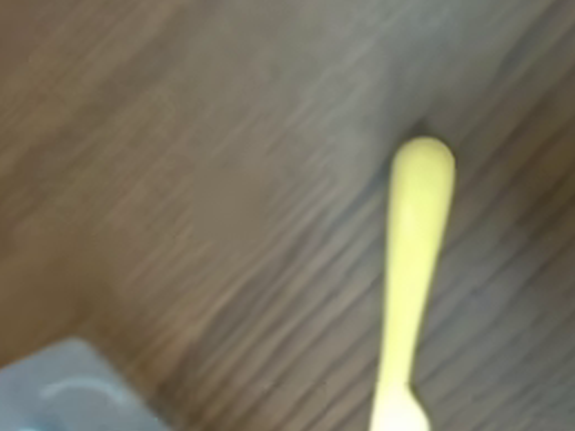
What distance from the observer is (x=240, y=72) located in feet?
0.90

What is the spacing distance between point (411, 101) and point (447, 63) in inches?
0.72

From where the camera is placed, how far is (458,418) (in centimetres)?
27.6

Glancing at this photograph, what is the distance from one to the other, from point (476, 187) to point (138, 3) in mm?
146

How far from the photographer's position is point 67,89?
0.968 ft

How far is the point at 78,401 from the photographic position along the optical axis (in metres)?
0.32

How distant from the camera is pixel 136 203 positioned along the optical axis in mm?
296

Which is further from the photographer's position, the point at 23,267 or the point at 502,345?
the point at 23,267

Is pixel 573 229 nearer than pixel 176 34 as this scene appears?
Yes

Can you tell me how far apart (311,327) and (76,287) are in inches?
4.04

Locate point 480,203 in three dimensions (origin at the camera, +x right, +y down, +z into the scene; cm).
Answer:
(7.1, -0.4, 25.9)

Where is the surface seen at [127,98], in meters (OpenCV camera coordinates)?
(-0.063, -0.046, 0.289)

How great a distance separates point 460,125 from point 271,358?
119 millimetres

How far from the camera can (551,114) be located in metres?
0.25

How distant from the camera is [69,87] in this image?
0.966ft

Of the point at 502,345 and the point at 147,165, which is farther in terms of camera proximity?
the point at 147,165

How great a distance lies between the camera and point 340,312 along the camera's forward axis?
0.922 ft

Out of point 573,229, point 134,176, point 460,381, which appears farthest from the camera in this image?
point 134,176

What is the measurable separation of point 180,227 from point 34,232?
6.7 centimetres

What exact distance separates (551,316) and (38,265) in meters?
0.21

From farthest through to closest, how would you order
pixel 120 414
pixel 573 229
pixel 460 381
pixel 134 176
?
pixel 120 414 > pixel 134 176 > pixel 460 381 > pixel 573 229

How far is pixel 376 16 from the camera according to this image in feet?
0.84

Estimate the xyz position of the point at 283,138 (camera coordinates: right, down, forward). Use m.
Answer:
(-0.001, -0.029, 0.275)
